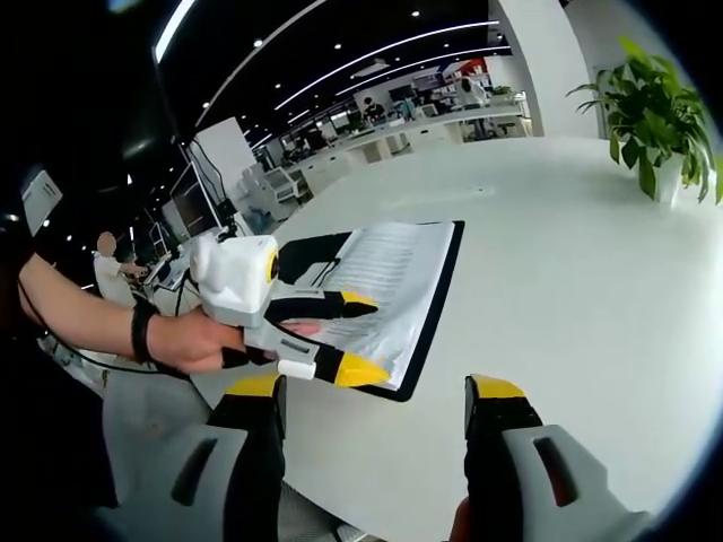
- How far does the spot at pixel 295,270 sit from the spot at pixel 514,293? Report lengths in centimetres. Answer in a sentence.
- The Euclidean distance from the spot at pixel 514,293 to the spot at pixel 295,270 measures 41.8 cm.
- Let me know the depth of the spot at pixel 295,270. Report lengths in centimetres. Answer in a sentence.
- By my estimate, the spot at pixel 295,270 is 49.7 cm from the camera.
- Are the camera and the spot at pixel 540,171 more than 20 cm apart? Return a boolean.
- true
- Say whether the spot at pixel 514,293 sits closer to the lens than the spot at pixel 349,147 does. Return a boolean.
- true
